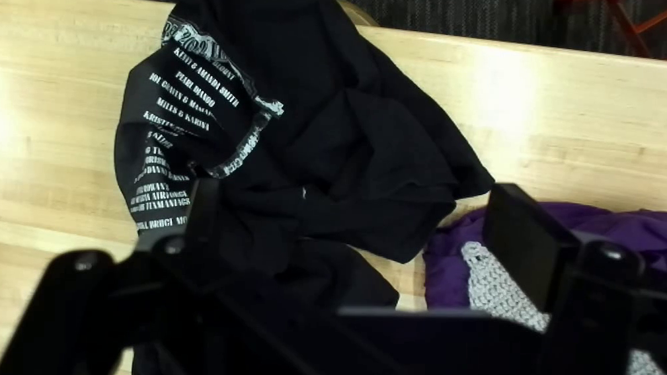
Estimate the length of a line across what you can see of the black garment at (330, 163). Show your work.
True span ≈ 30.6 cm
Opposite edges: (144, 61), (437, 222)
Apparent span = √((437 - 144)² + (222 - 61)²) = 334 px
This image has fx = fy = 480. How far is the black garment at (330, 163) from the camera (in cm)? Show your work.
Depth = focal length × true span / apparent span = 480 × 30.6 / 334 = 44.0 cm
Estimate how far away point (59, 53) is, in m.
0.515
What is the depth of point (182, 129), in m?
0.427
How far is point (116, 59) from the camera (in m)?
0.506
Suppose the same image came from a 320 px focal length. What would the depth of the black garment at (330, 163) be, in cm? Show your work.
Depth = focal length × true span / apparent span = 320 × 30.6 / 334 = 29.3 cm
